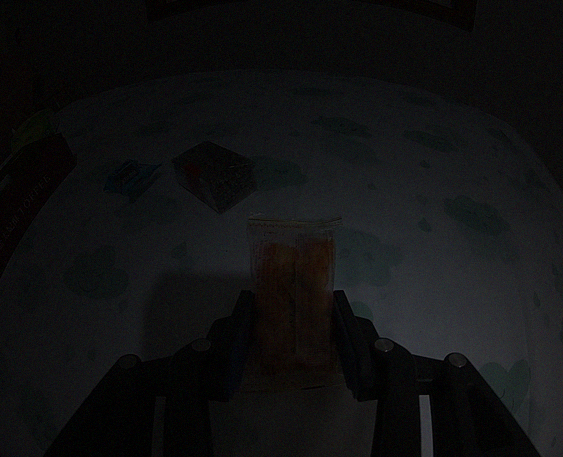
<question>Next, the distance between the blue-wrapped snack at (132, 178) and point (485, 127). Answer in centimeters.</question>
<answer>49.4 cm</answer>
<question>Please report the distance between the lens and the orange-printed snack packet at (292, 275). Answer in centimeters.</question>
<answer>11.7 cm</answer>
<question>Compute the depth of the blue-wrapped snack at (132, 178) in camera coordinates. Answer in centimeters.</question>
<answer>17.5 cm</answer>
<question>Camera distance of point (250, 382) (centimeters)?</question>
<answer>9.5 cm</answer>
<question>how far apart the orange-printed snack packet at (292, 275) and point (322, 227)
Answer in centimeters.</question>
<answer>3.1 cm</answer>
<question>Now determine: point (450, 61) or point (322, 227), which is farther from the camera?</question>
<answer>point (450, 61)</answer>
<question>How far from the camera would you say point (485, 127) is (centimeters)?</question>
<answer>29.3 cm</answer>
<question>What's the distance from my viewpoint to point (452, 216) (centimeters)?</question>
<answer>16.3 cm</answer>
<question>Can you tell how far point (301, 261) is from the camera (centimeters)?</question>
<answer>12.1 cm</answer>
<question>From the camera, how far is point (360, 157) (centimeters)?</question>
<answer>21.2 cm</answer>
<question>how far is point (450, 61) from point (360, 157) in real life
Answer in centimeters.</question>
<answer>106.2 cm</answer>
